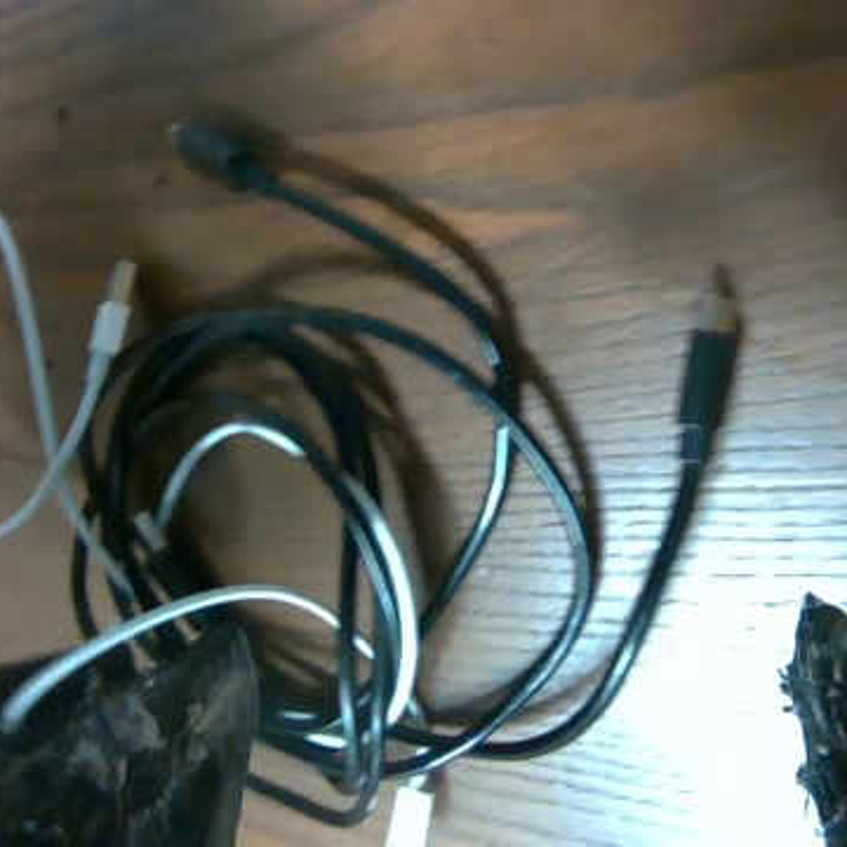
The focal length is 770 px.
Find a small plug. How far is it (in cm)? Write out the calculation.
Position in the image: (716, 328)
Endpoints: (694, 461), (727, 273)
Span in the image = sqrt((727 - 694)^2 + (461 - 273)^2) = 191 px
True span: about 3.7 cm
Depth = focal length * true span / span in the image = 770 * 3.7 / 191 = 14.9 cm
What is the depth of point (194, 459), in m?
0.22
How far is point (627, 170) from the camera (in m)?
0.15
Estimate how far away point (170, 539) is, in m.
0.23
